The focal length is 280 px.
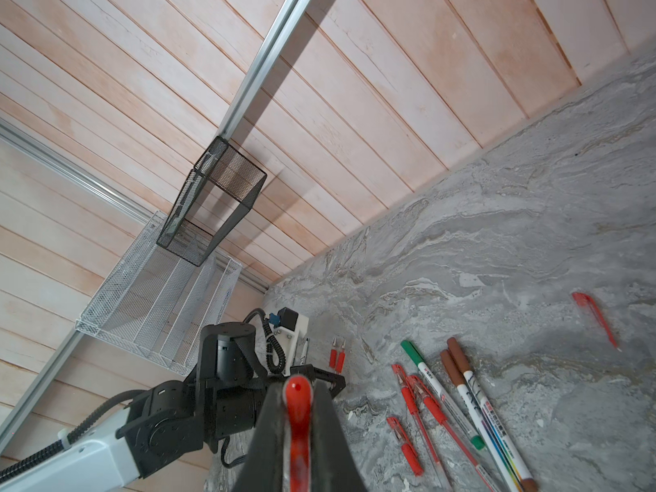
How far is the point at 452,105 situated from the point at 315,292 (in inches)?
18.16

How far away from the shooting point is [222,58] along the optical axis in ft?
1.605

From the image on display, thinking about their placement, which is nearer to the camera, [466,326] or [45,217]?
[466,326]

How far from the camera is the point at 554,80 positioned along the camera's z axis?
450mm

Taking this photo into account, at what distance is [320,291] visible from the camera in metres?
0.680

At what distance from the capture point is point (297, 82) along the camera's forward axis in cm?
50.5

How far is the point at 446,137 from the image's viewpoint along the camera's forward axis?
53.4 cm

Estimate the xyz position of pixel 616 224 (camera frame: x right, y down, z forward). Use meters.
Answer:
(0.282, -0.021, 0.310)

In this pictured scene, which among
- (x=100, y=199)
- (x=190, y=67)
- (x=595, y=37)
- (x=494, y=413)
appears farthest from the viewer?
(x=100, y=199)

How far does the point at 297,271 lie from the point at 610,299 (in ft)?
2.199

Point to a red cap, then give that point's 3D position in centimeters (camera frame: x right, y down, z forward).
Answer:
(298, 409), at (-0.9, 4.4, 7.8)

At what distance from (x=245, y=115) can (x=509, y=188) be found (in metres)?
0.491

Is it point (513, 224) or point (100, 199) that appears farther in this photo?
point (100, 199)

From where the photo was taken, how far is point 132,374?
67.3 cm

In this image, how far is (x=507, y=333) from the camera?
1.078 ft

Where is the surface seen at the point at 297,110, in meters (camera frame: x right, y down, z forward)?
(-0.064, -0.254, 0.542)

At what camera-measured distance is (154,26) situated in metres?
0.461

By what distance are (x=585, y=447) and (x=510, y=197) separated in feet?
0.902
